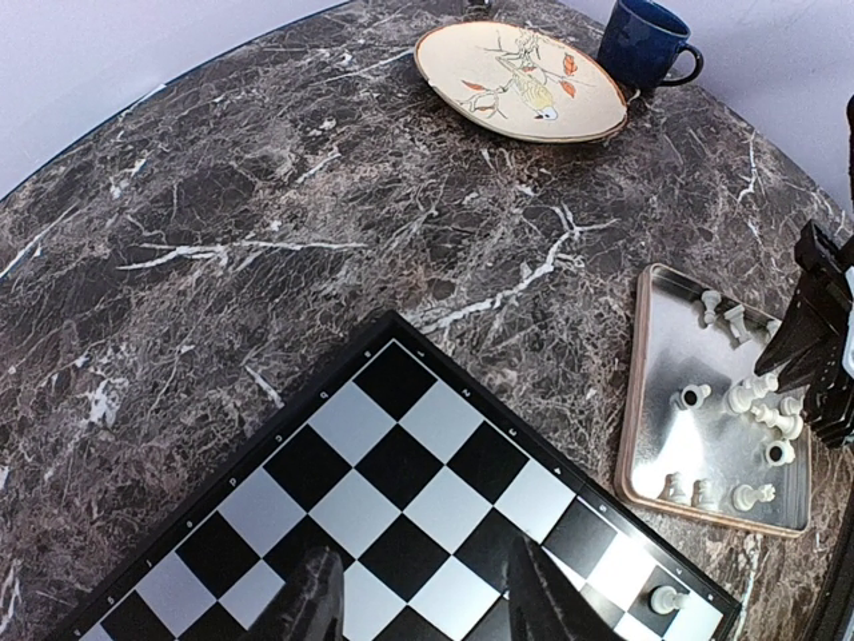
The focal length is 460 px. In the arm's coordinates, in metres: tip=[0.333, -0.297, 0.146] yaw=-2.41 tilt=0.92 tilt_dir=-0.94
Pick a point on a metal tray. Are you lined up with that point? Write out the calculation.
Metal tray: at (713, 444)
Going straight down, the gripper lands at: (393, 558)
Offset right in the picture: about 0.210 m
Offset up in the picture: about 0.052 m
Picture right, in the arm's axes = (cos(yaw), sin(yaw)) = (cos(-2.41), sin(-2.41)) = (-0.744, -0.668)
Picture up, in the arm's axes = (-sin(yaw), cos(yaw)) = (0.668, -0.744)
Move = offset right * picture right + offset up * picture up = 0.210 * (-0.744, -0.668) + 0.052 * (0.668, -0.744) = (-0.122, -0.179) m
Goal = tip + move = (0.333, -0.297) + (-0.122, -0.179) = (0.211, -0.476) m
Length of the move = sqrt((-0.122)^2 + (-0.179)^2) = 0.217 m
Lined up (within 0.02 m)? 0.217 >= 0.02, so no
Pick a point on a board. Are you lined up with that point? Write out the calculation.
Board: at (395, 466)
Going straight down, the gripper lands at: (393, 558)
Offset right in the picture: about 0.001 m
Offset up in the picture: about 0.045 m
Picture right, in the arm's axes = (cos(yaw), sin(yaw)) = (cos(-2.41), sin(-2.41)) = (-0.744, -0.668)
Picture up, in the arm's axes = (-sin(yaw), cos(yaw)) = (0.668, -0.744)
Move = offset right * picture right + offset up * picture up = 0.001 * (-0.744, -0.668) + 0.045 * (0.668, -0.744) = (0.029, -0.034) m
Goal = tip + move = (0.333, -0.297) + (0.029, -0.034) = (0.362, -0.331) m
Length of the move = sqrt(0.029^2 + (-0.034)^2) = 0.045 m
Lined up (within 0.02 m)? 0.045 >= 0.02, so no
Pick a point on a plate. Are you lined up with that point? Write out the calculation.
Plate: at (529, 87)
Going straight down, the gripper lands at: (393, 558)
Offset right in the picture: about 0.119 m
Offset up in the picture: about 0.375 m
Picture right, in the arm's axes = (cos(yaw), sin(yaw)) = (cos(-2.41), sin(-2.41)) = (-0.744, -0.668)
Picture up, in the arm's axes = (-sin(yaw), cos(yaw)) = (0.668, -0.744)
Move = offset right * picture right + offset up * picture up = 0.119 * (-0.744, -0.668) + 0.375 * (0.668, -0.744) = (0.162, -0.358) m
Goal = tip + move = (0.333, -0.297) + (0.162, -0.358) = (0.495, -0.655) m
Length of the move = sqrt(0.162^2 + (-0.358)^2) = 0.393 m
Lined up (within 0.02 m)? 0.393 >= 0.02, so no
